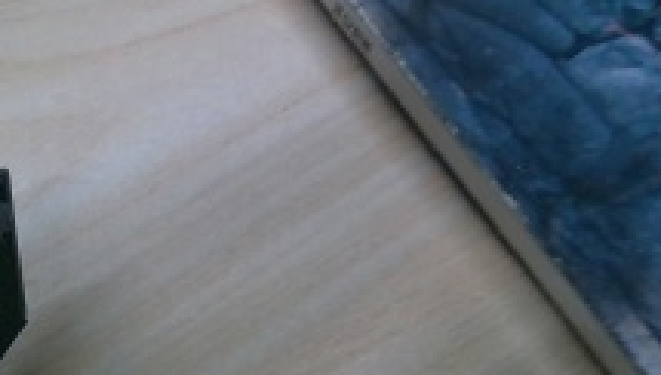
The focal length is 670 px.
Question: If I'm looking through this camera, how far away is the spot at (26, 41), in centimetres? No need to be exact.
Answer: 12 centimetres

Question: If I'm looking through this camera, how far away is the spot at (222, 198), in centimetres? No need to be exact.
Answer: 12 centimetres

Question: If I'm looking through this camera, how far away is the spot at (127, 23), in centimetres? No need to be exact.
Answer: 13 centimetres

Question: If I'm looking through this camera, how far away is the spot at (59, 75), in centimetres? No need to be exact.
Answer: 12 centimetres

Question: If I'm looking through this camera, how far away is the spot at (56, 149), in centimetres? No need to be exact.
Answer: 11 centimetres

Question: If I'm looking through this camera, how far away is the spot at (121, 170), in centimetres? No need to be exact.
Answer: 11 centimetres

